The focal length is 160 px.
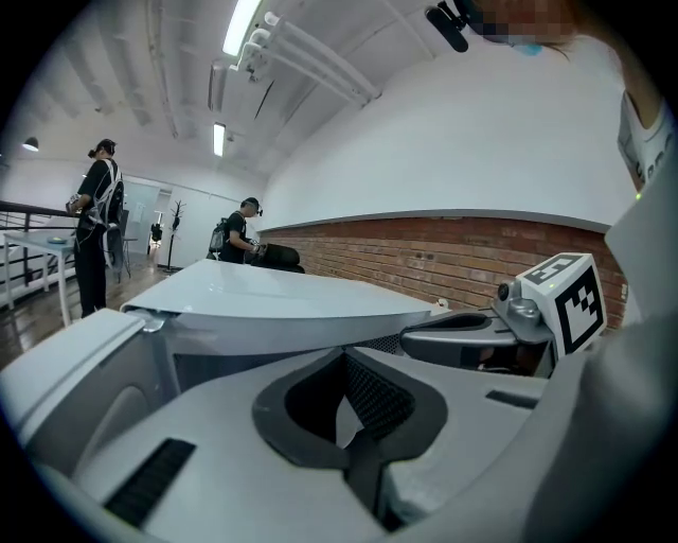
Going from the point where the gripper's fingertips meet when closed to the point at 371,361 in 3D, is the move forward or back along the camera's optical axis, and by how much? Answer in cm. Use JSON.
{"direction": "back", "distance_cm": 2.3}

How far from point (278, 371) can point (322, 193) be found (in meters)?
1.752

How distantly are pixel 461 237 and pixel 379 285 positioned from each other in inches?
23.29

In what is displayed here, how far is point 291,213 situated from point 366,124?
144.6cm

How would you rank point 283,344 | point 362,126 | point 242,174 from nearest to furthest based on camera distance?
point 283,344 → point 362,126 → point 242,174

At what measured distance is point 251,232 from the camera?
12.589 ft

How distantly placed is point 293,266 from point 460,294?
4.207 feet

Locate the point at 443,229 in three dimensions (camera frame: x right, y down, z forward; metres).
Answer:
(0.582, -0.227, 0.797)

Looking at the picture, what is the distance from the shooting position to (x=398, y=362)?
8.1 cm

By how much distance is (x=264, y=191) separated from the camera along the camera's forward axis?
13.461ft

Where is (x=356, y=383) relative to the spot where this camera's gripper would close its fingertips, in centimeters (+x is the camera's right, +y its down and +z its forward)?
(0.2, 1.6, -2.4)

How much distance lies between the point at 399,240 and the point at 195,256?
434.9cm

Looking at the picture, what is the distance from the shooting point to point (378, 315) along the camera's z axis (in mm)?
170

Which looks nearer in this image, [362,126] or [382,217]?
[382,217]

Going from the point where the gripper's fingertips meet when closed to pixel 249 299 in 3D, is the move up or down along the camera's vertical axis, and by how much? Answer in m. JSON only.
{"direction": "up", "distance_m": 0.028}

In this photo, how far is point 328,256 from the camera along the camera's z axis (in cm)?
158.0

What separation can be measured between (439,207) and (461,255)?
272 millimetres

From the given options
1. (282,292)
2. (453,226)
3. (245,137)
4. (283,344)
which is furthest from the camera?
(245,137)

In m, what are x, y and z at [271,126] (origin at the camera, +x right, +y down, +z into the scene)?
(-1.172, -2.464, 2.081)

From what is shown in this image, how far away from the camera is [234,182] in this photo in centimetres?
340.2

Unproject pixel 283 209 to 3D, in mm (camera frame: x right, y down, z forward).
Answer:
(-930, -995, 2461)

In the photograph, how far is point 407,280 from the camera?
3.081 feet

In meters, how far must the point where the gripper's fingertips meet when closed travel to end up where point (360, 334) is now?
0.054

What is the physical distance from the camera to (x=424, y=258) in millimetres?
873

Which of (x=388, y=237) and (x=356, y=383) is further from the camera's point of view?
(x=388, y=237)

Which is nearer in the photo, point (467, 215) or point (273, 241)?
point (467, 215)

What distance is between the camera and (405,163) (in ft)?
2.861
